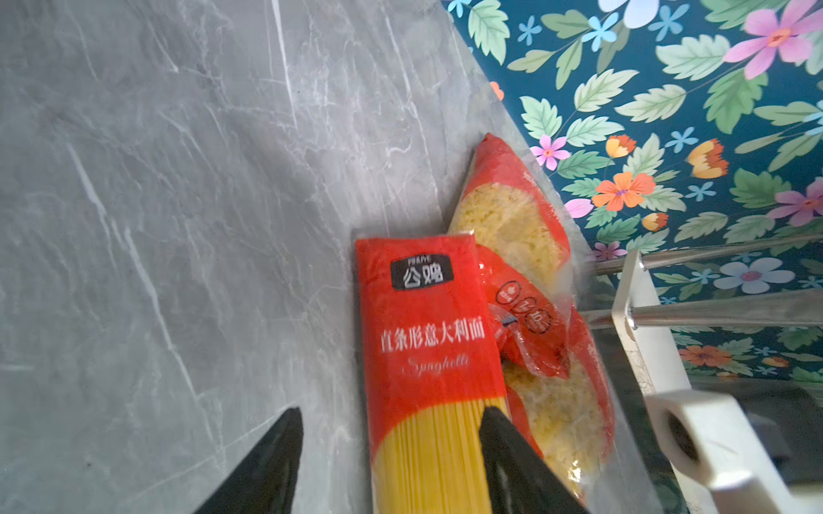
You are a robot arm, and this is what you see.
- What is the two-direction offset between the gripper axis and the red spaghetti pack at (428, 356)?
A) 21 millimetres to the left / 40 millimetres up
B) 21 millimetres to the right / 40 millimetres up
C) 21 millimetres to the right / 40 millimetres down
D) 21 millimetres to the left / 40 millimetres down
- C) 21 millimetres to the right / 40 millimetres down
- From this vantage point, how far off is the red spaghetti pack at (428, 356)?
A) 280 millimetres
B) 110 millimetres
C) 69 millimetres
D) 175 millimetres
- D) 175 millimetres
